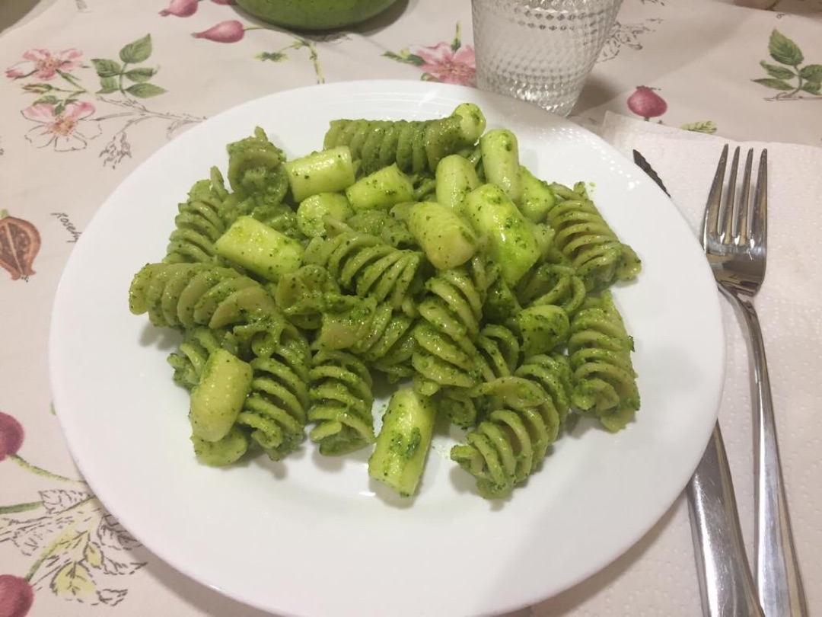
> With pixel (264,461) as zero, what's the depth of pixel (6,220)? Tell me briefly.
About 98 mm further away.
> In the actual world, pixel (6,220) is how far from the fork tine at (715,201)? Tell me briefly.
Approximately 307 mm.
> Pixel (120,472) closer than 200 mm to the lens?
no
> Pixel (254,265) vs the fork tine at (715,201): is the first one farther from the camera?
no
